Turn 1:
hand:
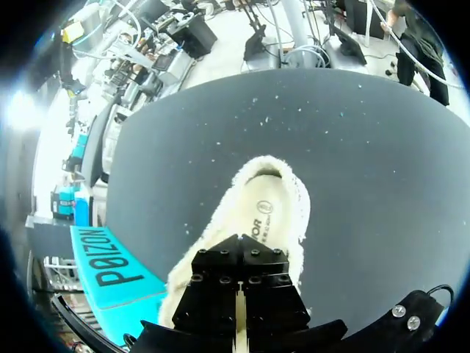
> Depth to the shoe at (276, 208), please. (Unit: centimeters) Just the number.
12.5
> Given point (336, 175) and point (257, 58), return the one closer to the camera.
point (336, 175)
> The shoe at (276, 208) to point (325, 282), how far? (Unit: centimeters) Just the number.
11.0
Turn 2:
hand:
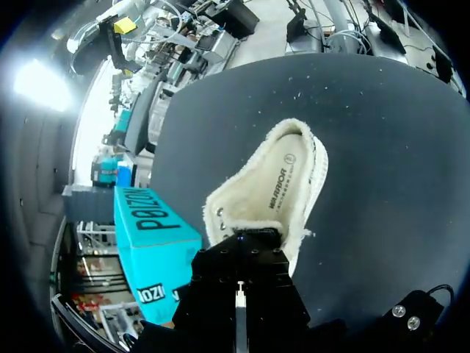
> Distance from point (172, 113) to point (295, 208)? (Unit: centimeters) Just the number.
55.9
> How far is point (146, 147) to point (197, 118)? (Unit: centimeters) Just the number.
94.5
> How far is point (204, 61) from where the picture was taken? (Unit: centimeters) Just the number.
171.1
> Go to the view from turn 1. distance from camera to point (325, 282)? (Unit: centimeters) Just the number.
12.5
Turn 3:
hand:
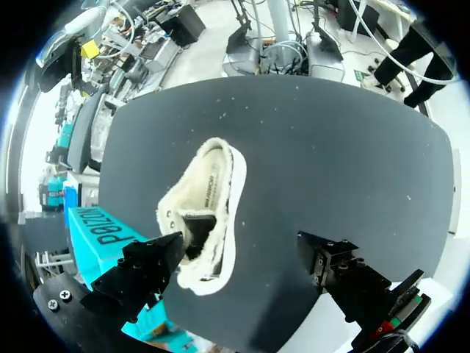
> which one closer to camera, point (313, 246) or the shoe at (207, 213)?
point (313, 246)
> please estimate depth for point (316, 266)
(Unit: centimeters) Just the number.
7.3
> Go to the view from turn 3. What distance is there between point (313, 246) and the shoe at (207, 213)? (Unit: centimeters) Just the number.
14.1
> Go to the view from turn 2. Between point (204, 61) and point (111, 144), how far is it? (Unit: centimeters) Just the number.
490.7
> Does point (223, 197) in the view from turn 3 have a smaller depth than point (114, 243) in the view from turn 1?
yes
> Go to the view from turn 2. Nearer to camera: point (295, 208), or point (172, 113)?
point (295, 208)
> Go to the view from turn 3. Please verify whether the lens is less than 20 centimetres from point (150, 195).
no
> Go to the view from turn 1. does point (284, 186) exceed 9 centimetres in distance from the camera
yes
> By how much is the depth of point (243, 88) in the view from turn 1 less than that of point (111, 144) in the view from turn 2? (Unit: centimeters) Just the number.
394.7
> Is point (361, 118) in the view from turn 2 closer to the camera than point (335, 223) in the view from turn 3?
yes
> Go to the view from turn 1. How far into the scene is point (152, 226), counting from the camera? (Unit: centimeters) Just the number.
25.3
